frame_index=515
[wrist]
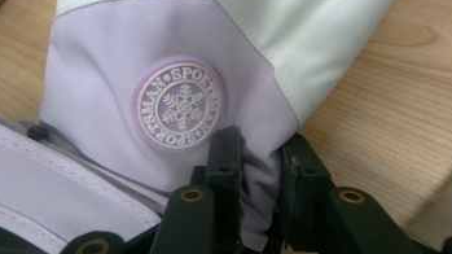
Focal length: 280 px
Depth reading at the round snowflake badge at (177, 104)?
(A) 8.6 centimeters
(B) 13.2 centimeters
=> A
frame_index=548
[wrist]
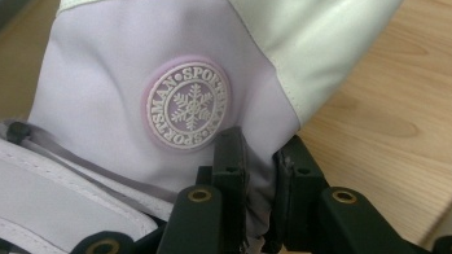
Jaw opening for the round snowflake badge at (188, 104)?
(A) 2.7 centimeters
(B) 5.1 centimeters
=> A
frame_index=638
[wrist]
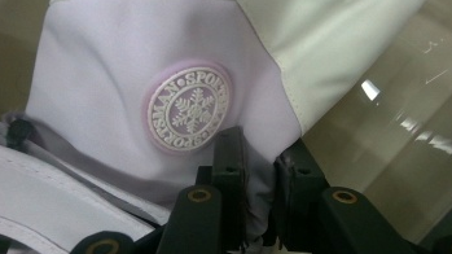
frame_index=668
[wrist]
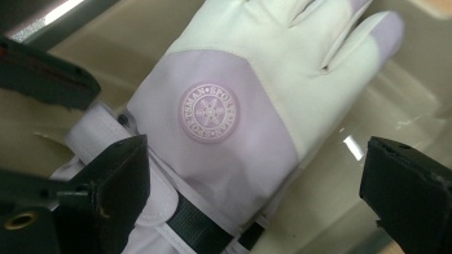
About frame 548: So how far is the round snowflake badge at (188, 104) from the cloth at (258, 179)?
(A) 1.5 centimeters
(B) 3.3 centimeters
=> B
